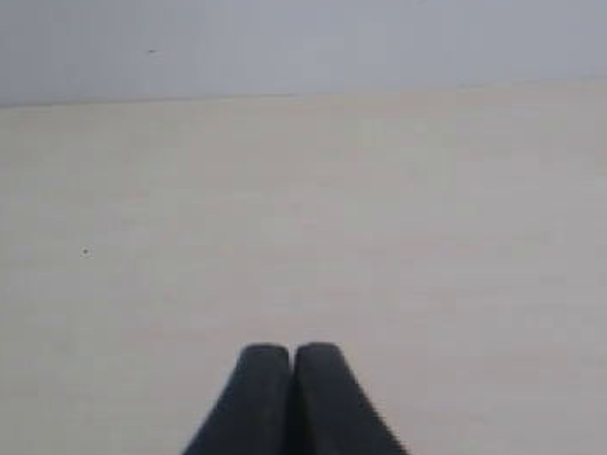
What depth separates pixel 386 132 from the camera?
0.625 metres

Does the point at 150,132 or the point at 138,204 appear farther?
the point at 150,132

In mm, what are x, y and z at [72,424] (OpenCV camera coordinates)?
(-104, 88, 391)

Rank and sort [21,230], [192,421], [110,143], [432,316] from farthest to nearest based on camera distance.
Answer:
[110,143], [21,230], [432,316], [192,421]

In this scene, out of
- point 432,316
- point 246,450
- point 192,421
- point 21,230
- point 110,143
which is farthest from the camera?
point 110,143

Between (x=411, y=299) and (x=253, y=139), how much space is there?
214mm

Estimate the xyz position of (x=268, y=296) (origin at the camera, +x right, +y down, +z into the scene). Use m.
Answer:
(-0.019, 0.037, 0.465)

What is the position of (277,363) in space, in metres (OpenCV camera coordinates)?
(-0.003, 0.017, 0.110)

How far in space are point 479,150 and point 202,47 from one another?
0.759ft

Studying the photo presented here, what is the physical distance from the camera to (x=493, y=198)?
0.541 meters

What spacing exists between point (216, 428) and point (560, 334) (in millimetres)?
367

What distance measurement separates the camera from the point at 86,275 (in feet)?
1.599

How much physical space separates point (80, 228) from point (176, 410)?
0.574ft

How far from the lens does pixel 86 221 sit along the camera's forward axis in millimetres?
536

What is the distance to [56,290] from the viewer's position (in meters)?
0.476

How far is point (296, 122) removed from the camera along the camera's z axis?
644mm

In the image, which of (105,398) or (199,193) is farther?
(199,193)

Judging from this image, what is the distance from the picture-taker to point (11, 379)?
41.7 centimetres

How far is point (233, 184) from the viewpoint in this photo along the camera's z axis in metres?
0.567

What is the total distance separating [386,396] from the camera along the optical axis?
39.9 centimetres

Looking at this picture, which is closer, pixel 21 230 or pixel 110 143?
pixel 21 230

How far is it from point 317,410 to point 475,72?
2.030 ft

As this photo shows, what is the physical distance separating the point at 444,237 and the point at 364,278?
0.063 m
